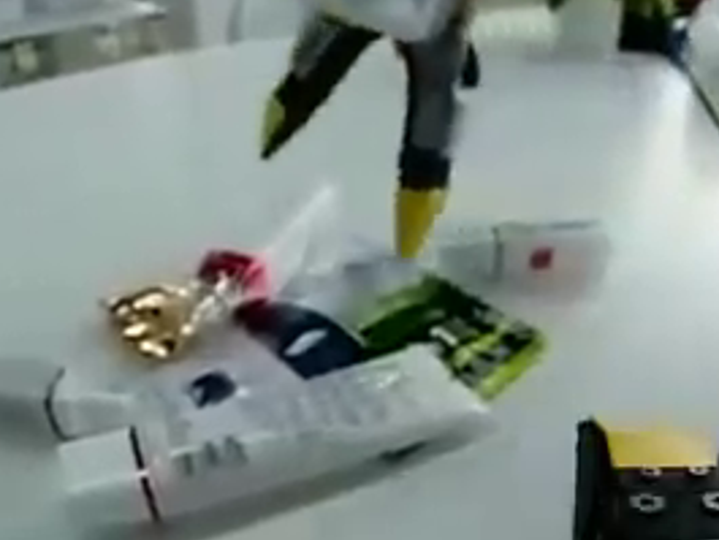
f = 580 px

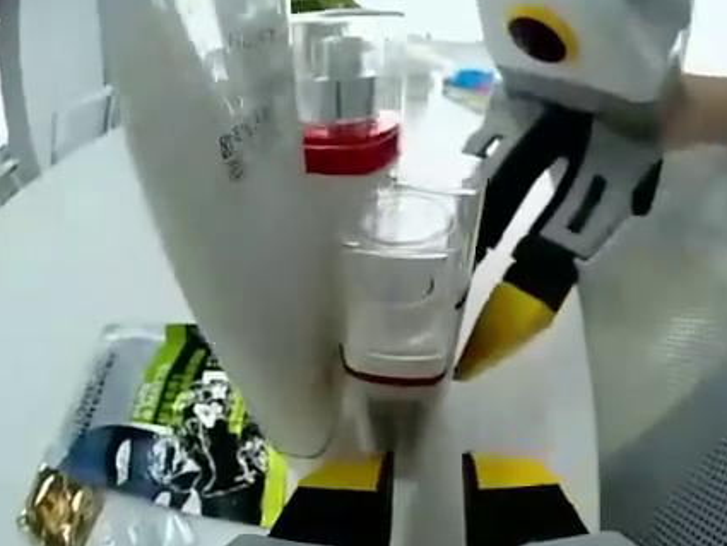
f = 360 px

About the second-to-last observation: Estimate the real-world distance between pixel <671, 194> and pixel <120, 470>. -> I get 49.5 centimetres.
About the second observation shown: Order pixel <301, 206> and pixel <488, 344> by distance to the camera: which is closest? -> Pixel <301, 206> is closest.
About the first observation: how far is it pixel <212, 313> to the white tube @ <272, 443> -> The distance is about 11.3 centimetres.
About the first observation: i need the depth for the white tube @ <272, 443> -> 22.6 centimetres, roughly.
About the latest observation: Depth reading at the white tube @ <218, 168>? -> 5.9 centimetres, roughly.
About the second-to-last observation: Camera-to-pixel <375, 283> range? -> Estimated at 36.3 centimetres.
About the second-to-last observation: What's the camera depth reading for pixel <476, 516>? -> 22.3 centimetres.
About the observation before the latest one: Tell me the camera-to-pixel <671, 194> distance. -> Approximately 47.9 centimetres.
